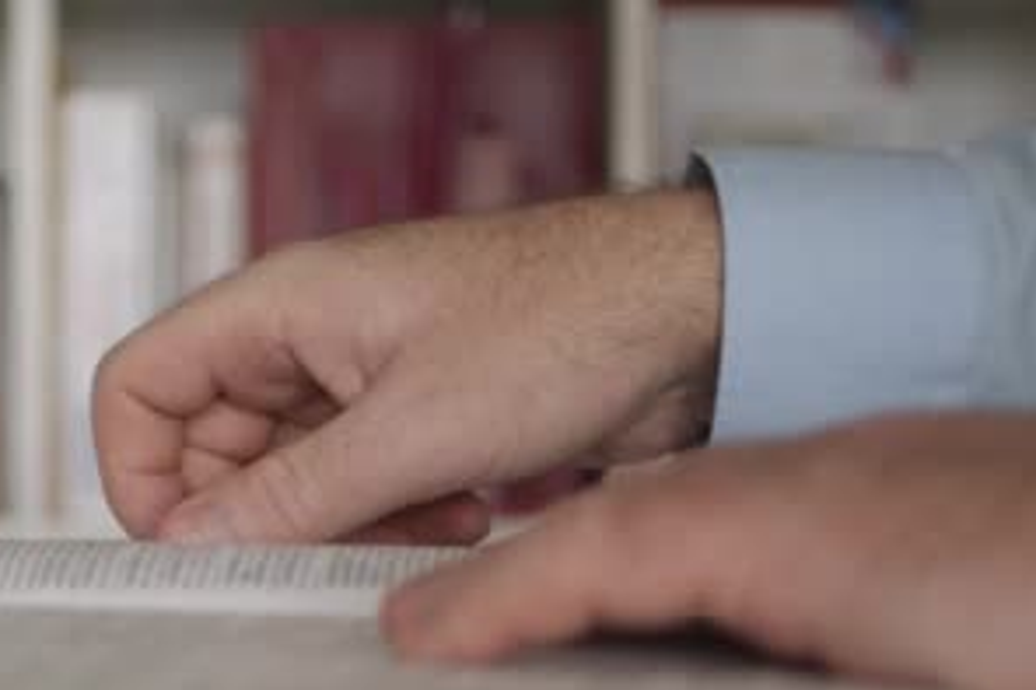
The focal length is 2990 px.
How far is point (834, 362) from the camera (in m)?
0.664
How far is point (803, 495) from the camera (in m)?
0.458
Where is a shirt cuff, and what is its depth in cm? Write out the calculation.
Position in the image: (845, 288)
Edge pixels: (771, 436), (908, 155)
Span in the image = sqrt((908 - 771)^2 + (436 - 155)^2) = 313 px
Physical span ≈ 6.9 cm
Distance from the camera = focal length * physical span / span in the image = 2990 * 6.9 / 313 = 65.9 cm
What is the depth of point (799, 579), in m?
0.458
